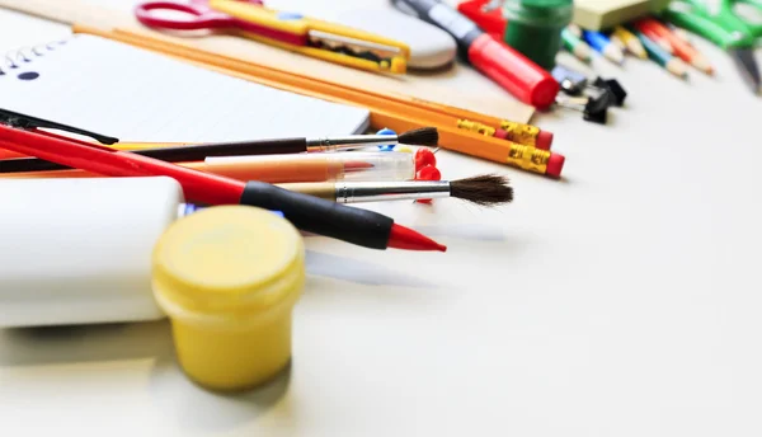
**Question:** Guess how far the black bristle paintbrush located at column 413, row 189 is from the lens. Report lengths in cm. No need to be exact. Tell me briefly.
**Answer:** Depth: 26 centimetres.

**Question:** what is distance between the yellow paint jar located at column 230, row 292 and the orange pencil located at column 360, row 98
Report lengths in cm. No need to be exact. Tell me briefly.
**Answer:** Around 14 centimetres, point to point.

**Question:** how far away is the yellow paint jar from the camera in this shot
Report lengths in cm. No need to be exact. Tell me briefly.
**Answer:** The camera is 21 centimetres from the yellow paint jar.

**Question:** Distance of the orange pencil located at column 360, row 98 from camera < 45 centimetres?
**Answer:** yep

